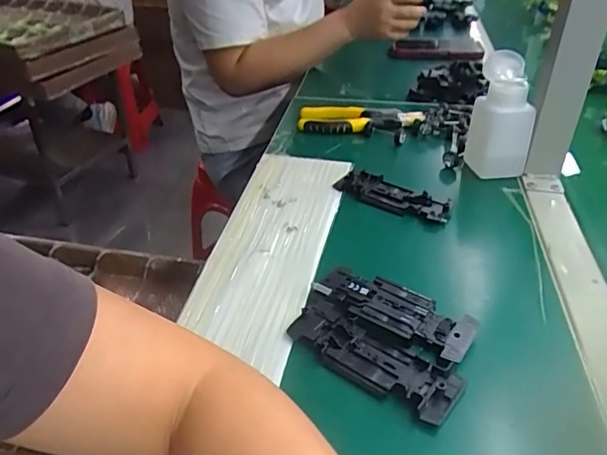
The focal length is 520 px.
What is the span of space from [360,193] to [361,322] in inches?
7.71

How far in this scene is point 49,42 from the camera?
4.832ft

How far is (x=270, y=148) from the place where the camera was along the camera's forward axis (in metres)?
0.661

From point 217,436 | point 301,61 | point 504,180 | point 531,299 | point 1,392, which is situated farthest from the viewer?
point 301,61

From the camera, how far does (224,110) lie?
3.315 ft

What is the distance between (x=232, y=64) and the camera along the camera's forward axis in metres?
0.920

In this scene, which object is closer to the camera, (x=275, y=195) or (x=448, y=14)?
(x=275, y=195)

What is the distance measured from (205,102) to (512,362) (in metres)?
0.745

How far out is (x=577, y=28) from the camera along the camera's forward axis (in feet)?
1.706

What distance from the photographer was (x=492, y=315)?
552mm

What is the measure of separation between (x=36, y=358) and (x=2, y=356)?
0.013m

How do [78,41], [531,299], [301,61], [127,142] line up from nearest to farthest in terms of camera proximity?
[531,299], [301,61], [78,41], [127,142]

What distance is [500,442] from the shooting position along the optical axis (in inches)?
21.30

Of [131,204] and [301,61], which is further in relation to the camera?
[131,204]

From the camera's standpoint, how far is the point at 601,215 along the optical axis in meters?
0.687

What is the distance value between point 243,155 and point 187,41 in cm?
23.8

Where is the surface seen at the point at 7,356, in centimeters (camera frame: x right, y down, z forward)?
(-12.3, 5.3, 21.5)

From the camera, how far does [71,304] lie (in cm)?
24.1

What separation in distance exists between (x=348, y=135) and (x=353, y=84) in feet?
0.633

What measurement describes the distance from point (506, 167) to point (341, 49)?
17.24 inches

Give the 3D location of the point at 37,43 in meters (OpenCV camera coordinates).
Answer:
(-0.751, -0.520, 1.463)

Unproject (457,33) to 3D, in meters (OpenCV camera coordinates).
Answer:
(0.347, -0.437, 1.167)

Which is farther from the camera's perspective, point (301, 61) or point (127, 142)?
point (127, 142)
